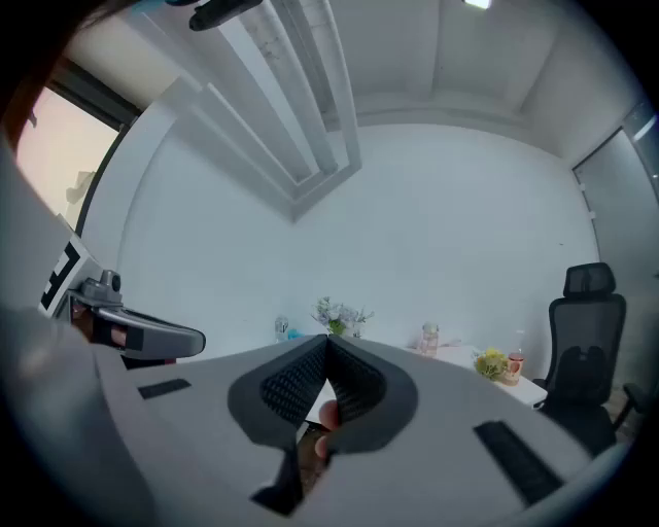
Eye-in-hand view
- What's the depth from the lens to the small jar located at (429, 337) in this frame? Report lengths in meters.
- 0.66 meters
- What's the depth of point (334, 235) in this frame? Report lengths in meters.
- 1.04 meters
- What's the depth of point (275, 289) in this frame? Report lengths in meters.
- 0.92 meters
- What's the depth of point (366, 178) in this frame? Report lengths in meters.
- 1.05 meters
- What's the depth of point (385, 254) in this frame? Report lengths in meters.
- 0.93 meters
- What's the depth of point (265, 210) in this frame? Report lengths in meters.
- 0.85 meters
